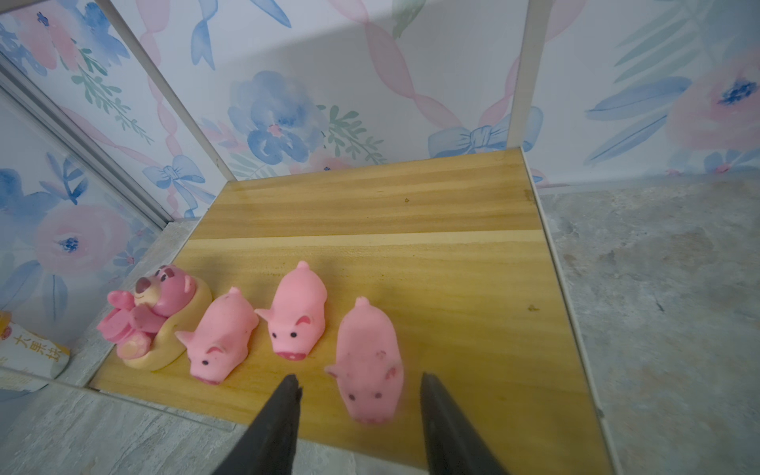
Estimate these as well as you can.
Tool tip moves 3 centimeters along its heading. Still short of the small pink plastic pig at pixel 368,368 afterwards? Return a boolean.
false

